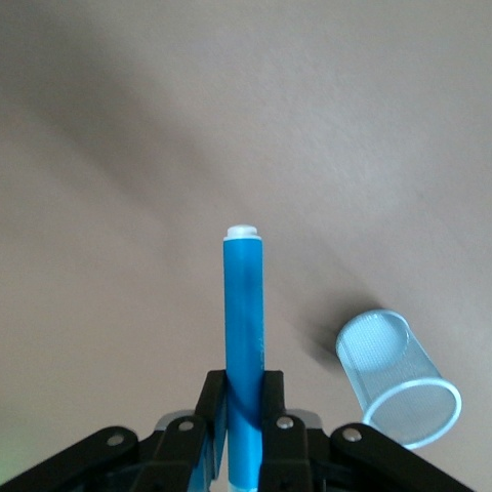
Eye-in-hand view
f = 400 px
Copying the photo's arrangement of the cup @ 397,380 and the blue marker @ 245,319 onto a shelf, which side would the blue marker @ 245,319 occupy, right or left?
1: left
2: right
-> 1: left
Viewing this photo upside down, on which side of the blue marker @ 245,319 does the cup @ 397,380 appear: right or left?
1: left
2: right
-> 1: left
